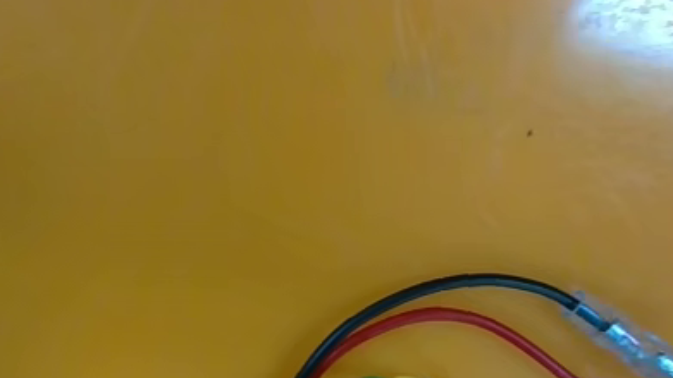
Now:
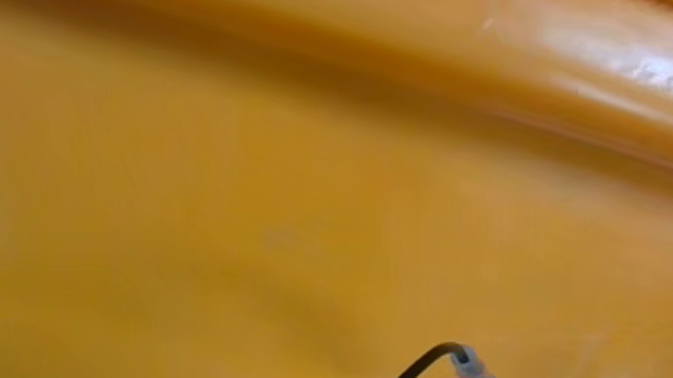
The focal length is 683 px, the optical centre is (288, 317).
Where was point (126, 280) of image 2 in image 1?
[143, 182]
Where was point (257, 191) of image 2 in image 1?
out of view
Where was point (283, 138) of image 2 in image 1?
out of view
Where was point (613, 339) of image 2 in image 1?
out of view
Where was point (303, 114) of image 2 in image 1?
out of view
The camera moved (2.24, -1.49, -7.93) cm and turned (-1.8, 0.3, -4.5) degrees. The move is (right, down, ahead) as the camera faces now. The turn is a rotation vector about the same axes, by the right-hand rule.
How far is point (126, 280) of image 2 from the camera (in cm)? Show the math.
In image 1: (143, 182)
Lens distortion: small
With the camera's turn undone = (143, 182) rotated by (1.8, -0.3, 4.5) degrees = (150, 148)
Disparity in y = 148 - 280 = -132 px
Pixels from centre = 148 - 317 = -169 px
Depth = (focal length × move down - pixels from centre × move ahead) / disparity = (683 × (-1.49) - (-169) × (-7.93)) / (-132) = (-1017.67 - 1340.17) / (-132) = -2357.84 / (-132) = 17.9 cm
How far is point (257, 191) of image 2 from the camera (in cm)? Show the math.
In image 1: out of view, so can't triangulate
Depth by eye ≈ 16.9 cm
